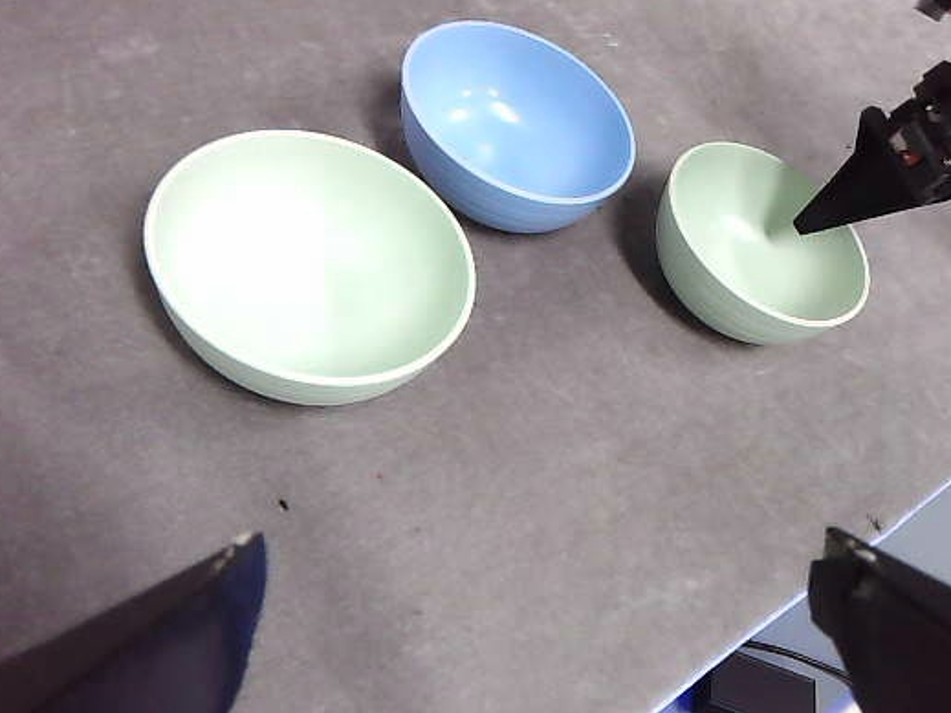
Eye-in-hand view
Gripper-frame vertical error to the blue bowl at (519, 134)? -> Go 4.0 centimetres up.
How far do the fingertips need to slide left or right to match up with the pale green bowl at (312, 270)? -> Best guess: 11.3 centimetres to the left.
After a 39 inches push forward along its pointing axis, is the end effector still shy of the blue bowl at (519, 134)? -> nope
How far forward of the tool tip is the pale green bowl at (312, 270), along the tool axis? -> 28.7 centimetres ahead.
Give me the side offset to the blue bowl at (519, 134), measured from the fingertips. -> Around 1.5 centimetres to the left.
